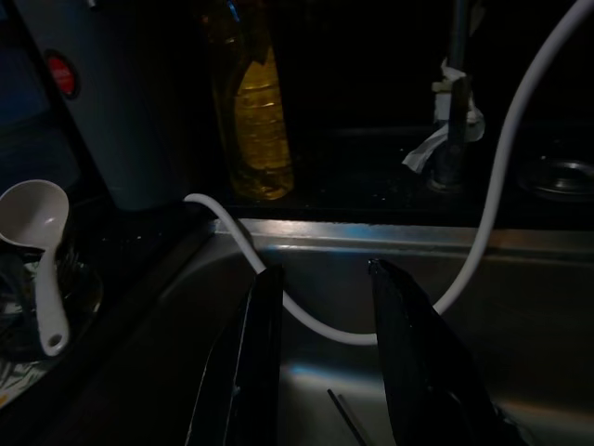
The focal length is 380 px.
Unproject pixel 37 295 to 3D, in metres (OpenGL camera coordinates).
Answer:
(-0.214, -0.067, -0.306)

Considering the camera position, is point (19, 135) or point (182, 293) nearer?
point (182, 293)

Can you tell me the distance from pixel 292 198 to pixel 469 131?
0.635 feet

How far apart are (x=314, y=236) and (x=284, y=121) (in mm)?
128

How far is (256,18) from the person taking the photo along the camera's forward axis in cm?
36.6

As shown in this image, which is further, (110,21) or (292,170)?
(292,170)

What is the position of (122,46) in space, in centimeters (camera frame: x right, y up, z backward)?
(-16.8, 16.2, -36.1)

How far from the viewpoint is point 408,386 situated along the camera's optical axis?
0.072 meters

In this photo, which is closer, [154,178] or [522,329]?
[522,329]

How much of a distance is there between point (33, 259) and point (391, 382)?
1.250 feet

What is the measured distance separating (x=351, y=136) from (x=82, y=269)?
32.4 centimetres

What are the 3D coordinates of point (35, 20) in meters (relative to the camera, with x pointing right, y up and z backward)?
(-0.239, 0.176, -0.342)

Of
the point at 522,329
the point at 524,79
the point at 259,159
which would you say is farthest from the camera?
the point at 259,159

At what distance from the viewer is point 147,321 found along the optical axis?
333 mm

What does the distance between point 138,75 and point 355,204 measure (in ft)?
0.850

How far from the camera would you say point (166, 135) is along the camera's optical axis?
41.7 centimetres

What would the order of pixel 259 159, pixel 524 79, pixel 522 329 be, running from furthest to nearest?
pixel 259 159
pixel 522 329
pixel 524 79

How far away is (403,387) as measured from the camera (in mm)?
75

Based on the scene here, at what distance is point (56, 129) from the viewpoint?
50.0 cm

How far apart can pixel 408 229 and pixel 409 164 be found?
2.69 inches

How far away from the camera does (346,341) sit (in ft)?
1.280

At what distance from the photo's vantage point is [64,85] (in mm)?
371

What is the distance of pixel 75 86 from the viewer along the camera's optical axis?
14.53 inches
